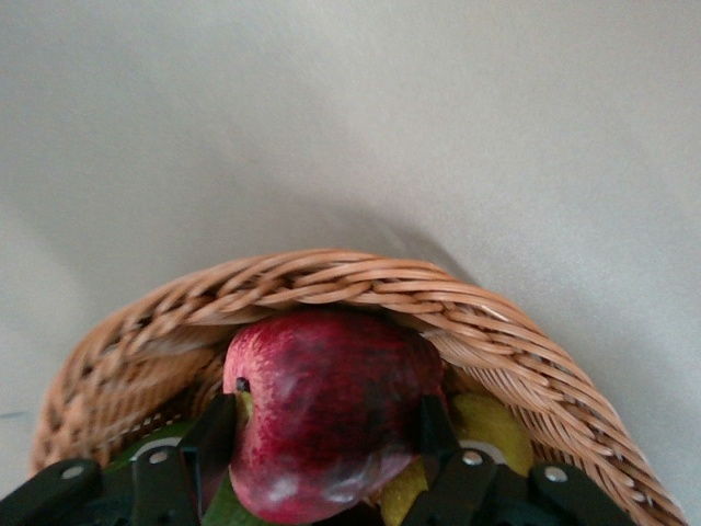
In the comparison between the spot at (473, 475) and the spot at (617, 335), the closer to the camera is the spot at (473, 475).
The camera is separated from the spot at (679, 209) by 0.189 metres.
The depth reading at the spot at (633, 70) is 0.178 metres.
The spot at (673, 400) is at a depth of 0.209 metres.
